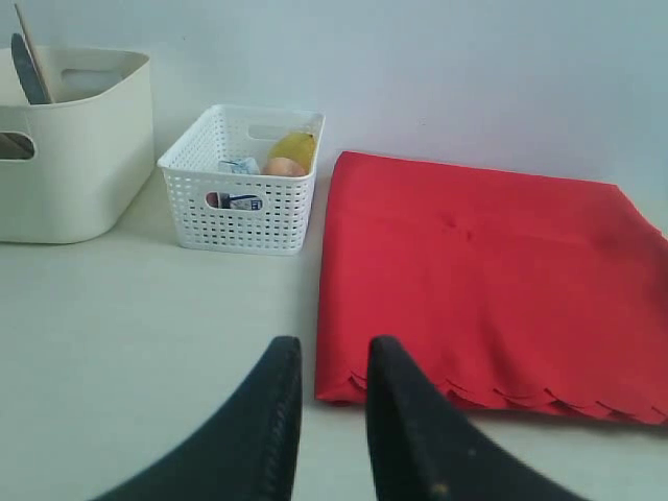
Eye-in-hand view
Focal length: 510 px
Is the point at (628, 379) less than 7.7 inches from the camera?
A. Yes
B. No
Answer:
B
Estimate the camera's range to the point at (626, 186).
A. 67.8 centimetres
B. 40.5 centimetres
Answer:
A
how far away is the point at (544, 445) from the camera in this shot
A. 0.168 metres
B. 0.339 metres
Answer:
B
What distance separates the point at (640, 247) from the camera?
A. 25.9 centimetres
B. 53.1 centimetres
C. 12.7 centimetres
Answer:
B
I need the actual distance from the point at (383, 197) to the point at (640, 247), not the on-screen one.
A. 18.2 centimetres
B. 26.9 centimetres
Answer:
B
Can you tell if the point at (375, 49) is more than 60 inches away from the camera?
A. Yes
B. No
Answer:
B
